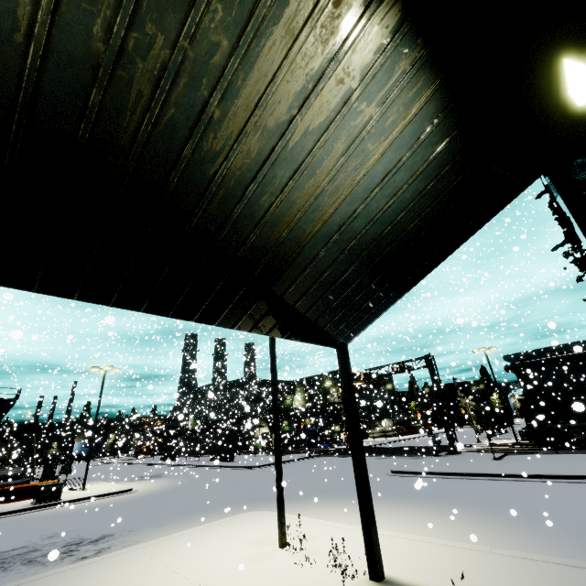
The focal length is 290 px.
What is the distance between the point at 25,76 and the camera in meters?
2.67

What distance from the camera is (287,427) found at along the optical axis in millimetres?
64938

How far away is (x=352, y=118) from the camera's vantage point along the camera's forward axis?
398 cm

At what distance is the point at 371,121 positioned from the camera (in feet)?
13.5

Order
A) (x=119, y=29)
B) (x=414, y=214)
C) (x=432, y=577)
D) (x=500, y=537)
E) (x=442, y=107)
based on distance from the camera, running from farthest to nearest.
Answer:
(x=500, y=537), (x=432, y=577), (x=414, y=214), (x=442, y=107), (x=119, y=29)

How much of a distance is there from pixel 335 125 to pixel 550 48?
91.4 inches

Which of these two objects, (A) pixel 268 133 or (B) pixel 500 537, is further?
(B) pixel 500 537

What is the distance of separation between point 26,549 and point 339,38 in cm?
1886

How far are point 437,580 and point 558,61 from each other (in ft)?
29.9

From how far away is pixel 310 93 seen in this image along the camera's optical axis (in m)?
3.59

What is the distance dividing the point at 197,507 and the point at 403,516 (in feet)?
35.9

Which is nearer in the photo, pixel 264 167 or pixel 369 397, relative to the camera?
pixel 264 167

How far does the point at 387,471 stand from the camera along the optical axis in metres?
22.2

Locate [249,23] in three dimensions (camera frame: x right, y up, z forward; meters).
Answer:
(-0.44, 2.71, 2.94)

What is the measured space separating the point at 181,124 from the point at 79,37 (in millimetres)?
1039

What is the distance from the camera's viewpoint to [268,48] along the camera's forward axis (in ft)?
10.3

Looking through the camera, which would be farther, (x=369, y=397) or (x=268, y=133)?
(x=369, y=397)

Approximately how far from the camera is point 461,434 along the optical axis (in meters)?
55.2

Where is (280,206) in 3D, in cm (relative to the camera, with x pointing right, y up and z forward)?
(-19, 135, 457)

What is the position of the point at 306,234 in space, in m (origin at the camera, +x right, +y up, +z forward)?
(0.23, 1.02, 5.16)

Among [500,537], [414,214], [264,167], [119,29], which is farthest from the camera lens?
[500,537]

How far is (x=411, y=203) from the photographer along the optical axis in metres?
5.52

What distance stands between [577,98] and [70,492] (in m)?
34.6
